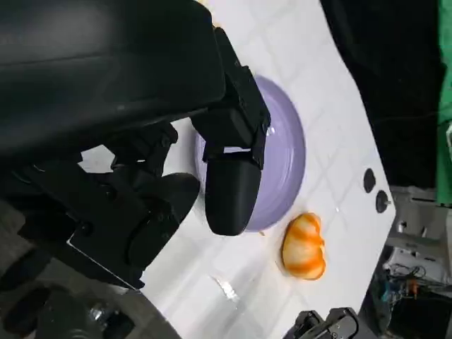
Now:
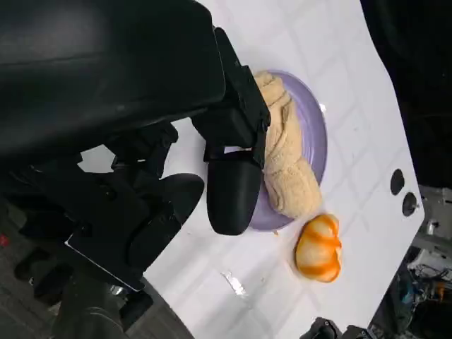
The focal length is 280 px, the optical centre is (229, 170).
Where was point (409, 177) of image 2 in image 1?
[379, 176]
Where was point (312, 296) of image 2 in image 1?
[300, 296]
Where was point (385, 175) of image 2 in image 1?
[358, 174]
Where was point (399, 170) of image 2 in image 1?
[370, 169]
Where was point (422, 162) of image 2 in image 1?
[388, 163]
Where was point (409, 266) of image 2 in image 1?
[384, 266]
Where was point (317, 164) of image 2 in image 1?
[297, 164]
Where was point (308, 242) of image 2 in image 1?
[294, 240]
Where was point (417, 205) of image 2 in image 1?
[389, 202]
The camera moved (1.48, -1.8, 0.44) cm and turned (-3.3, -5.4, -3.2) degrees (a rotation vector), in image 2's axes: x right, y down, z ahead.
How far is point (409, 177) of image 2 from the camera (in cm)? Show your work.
Same point in image 1: (379, 176)
Lens distortion: small
With the camera's turn undone = (379, 176) rotated by (3.3, 5.4, 3.2) degrees = (415, 169)
Shift in y = 169 - 177 = -8 px, too small to triangulate
Depth by eye ≈ 62.7 cm
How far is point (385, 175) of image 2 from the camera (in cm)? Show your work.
Same point in image 1: (358, 174)
Lens distortion: small
With the camera's turn undone = (358, 174) rotated by (3.3, 5.4, 3.2) degrees = (392, 166)
Shift in y = 166 - 175 = -9 px, too small to triangulate
Depth by eye ≈ 56.1 cm
